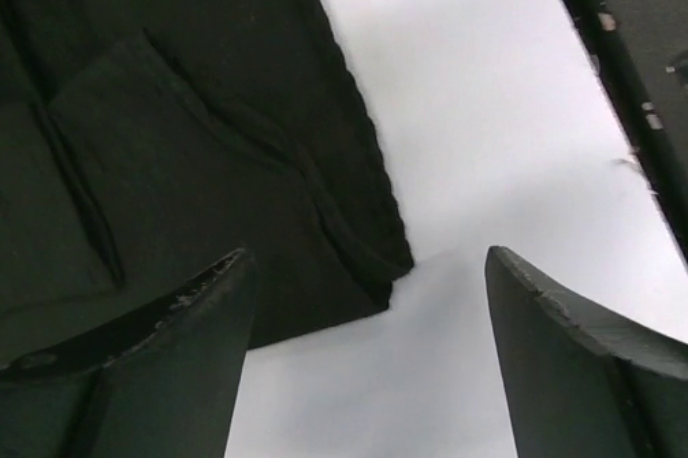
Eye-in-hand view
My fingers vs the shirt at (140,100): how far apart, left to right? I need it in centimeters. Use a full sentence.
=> Relative to the jaws, the side-to-side position of the shirt at (140,100) is 7.2 cm left.
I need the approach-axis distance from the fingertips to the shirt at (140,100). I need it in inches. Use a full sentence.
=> The forward distance from the fingertips along the tool axis to the shirt at (140,100) is 1.9 in.
